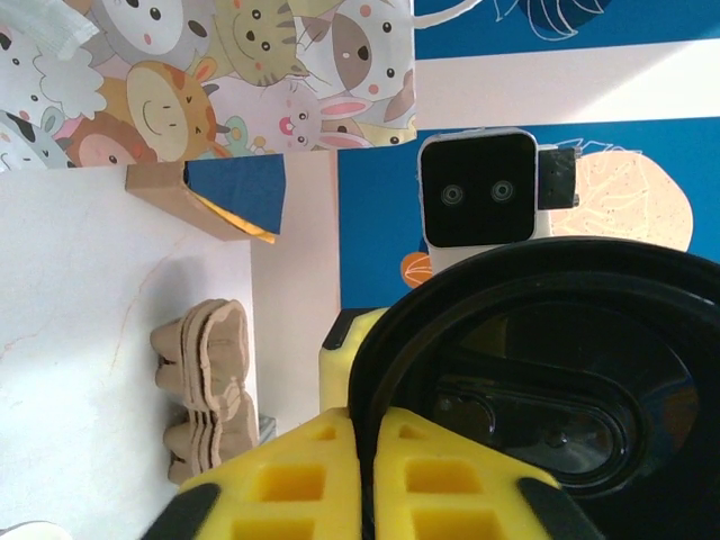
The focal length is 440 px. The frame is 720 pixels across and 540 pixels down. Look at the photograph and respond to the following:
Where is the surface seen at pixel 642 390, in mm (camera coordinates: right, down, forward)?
(57, 24, 88)

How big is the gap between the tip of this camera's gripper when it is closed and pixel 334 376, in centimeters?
2.4

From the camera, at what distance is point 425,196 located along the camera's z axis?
169mm

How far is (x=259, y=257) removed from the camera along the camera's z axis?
76.7cm

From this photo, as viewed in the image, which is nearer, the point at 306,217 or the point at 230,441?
the point at 230,441

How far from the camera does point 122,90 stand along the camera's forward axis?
0.240 metres

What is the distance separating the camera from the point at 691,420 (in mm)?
88

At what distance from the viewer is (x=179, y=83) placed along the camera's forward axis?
9.28 inches

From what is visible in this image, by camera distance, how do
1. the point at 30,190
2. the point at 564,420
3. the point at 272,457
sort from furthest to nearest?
the point at 30,190
the point at 564,420
the point at 272,457

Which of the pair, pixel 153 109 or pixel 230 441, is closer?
pixel 153 109

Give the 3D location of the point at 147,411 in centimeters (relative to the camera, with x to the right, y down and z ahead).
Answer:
(-21.0, 14.0, 43.4)

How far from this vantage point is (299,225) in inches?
29.68

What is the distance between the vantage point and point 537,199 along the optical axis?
16.3 centimetres

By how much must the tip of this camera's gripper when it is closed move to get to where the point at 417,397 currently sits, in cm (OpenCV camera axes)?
(1.1, -0.7, 0.3)

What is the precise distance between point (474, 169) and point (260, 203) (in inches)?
16.66

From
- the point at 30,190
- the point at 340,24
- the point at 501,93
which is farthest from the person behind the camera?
the point at 501,93

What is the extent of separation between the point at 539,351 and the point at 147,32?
236mm

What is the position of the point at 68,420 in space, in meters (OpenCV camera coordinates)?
(-0.225, 0.116, 0.336)

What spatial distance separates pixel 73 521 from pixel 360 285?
1.631ft

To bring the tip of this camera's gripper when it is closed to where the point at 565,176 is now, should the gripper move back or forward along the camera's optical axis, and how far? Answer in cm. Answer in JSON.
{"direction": "forward", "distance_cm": 6.7}

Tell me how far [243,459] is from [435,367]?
0.145ft

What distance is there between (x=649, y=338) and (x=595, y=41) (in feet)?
2.459

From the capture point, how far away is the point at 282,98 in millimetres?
233

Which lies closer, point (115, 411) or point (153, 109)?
point (153, 109)

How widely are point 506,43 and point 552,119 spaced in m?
0.140

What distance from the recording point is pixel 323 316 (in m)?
0.765

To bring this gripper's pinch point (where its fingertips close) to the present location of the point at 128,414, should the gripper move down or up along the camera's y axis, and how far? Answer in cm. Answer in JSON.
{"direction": "down", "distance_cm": 9.9}
